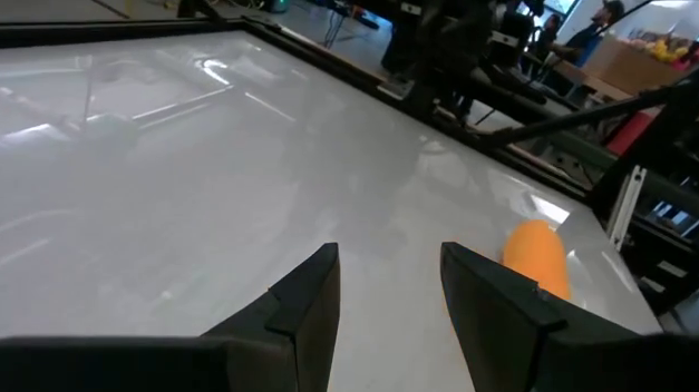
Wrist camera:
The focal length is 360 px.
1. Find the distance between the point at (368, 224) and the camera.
33.7 cm
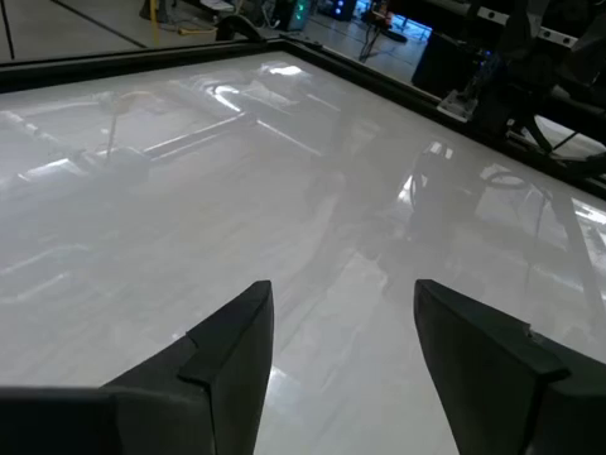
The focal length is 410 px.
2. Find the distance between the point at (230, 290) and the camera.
23.5 cm
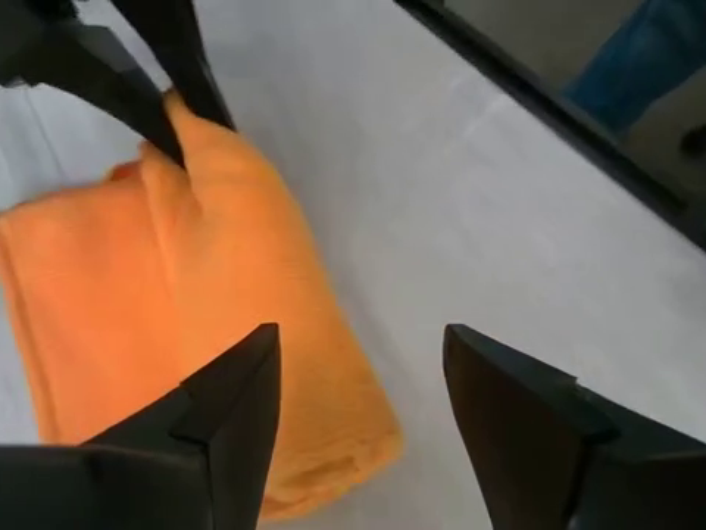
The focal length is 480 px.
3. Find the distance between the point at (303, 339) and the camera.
14.8 cm
